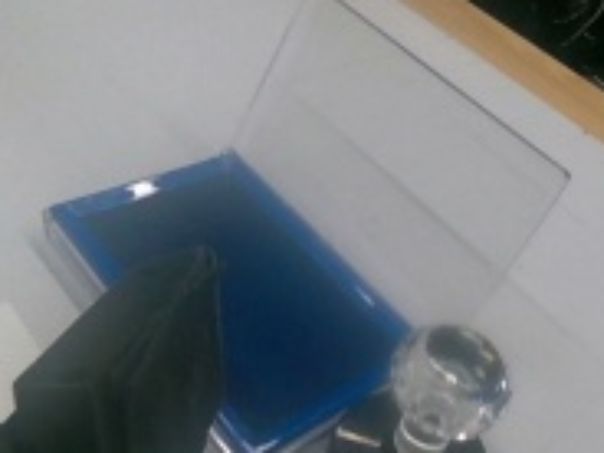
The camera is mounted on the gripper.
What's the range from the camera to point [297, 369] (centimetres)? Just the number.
25.0
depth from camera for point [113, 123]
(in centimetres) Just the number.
36.0
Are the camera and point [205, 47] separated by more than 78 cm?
No
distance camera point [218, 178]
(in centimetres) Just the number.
31.9
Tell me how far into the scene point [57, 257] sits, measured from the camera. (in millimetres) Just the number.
291
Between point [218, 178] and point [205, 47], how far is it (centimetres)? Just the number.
13.6
